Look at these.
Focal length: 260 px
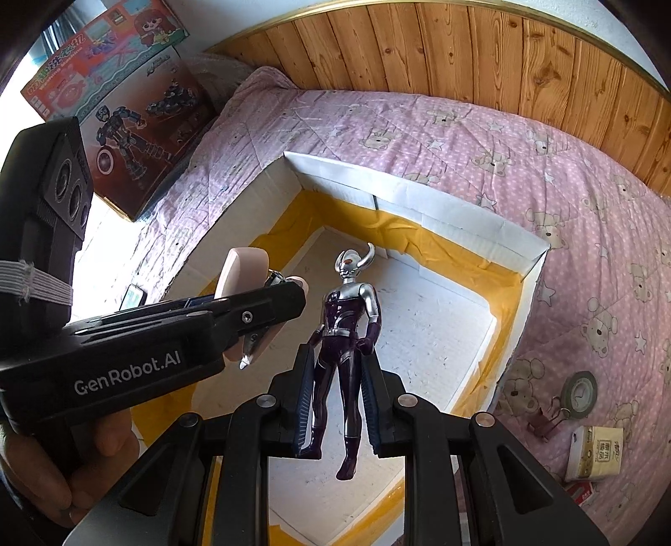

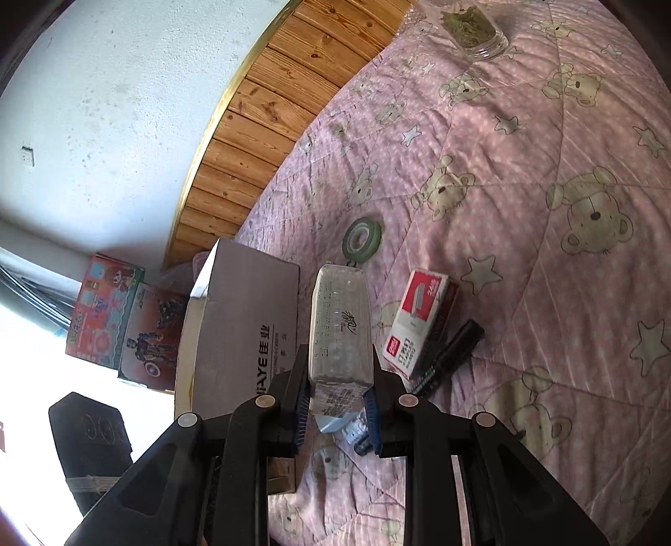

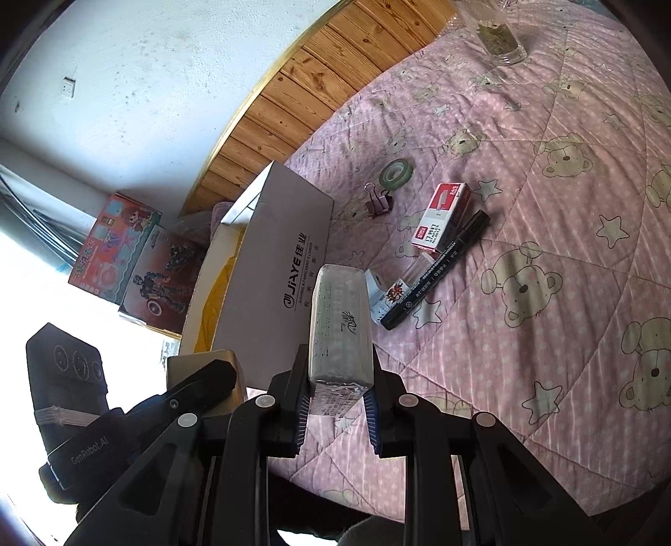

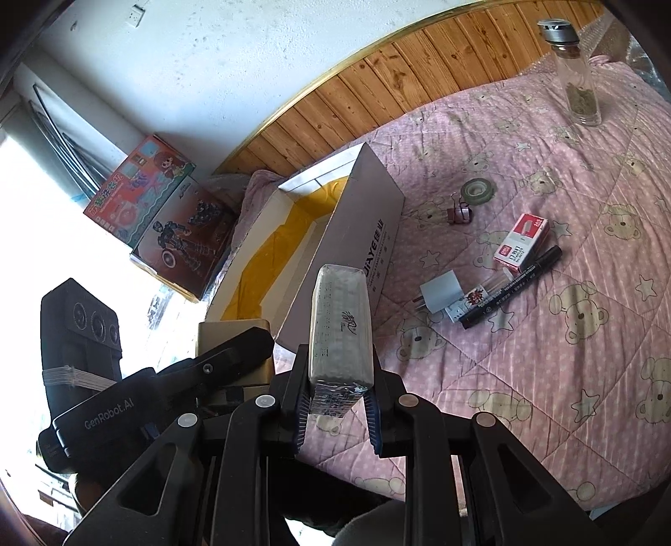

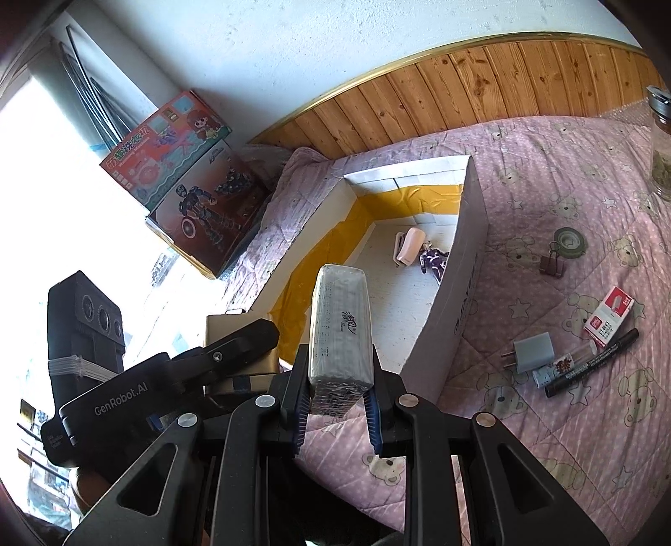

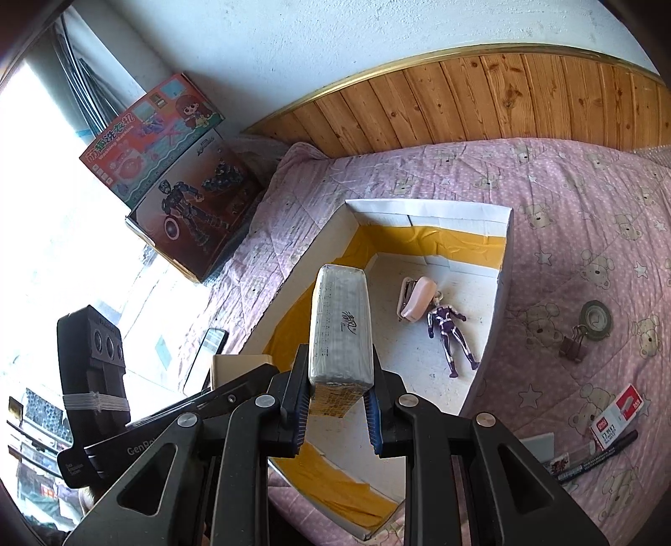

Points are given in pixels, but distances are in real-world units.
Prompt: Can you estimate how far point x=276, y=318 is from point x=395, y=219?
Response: 19.4 centimeters

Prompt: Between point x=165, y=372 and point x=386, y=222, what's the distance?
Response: 68.7 centimeters

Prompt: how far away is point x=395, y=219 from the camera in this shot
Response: 31.6 centimeters

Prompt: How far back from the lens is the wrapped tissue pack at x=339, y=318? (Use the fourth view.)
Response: 10.1 centimeters

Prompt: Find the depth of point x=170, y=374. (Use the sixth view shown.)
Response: 55.7 centimeters

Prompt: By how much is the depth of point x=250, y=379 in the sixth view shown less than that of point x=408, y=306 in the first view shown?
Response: 9.3 centimeters

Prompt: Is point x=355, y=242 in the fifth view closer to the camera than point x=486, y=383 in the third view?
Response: No

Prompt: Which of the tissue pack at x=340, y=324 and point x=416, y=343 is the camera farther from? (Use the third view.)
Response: Point x=416, y=343

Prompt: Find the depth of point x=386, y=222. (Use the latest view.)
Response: 33.2 centimeters

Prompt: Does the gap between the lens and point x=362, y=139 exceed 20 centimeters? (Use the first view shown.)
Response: Yes

